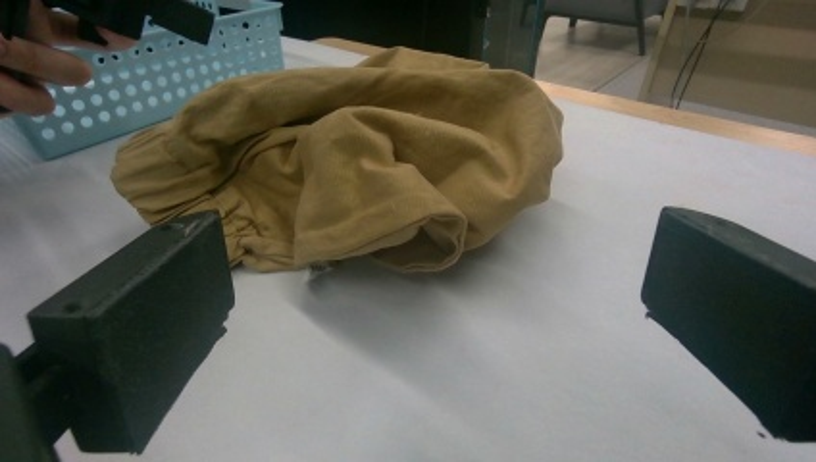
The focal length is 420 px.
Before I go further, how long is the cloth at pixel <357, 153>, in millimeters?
240
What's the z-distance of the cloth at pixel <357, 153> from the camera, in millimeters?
187
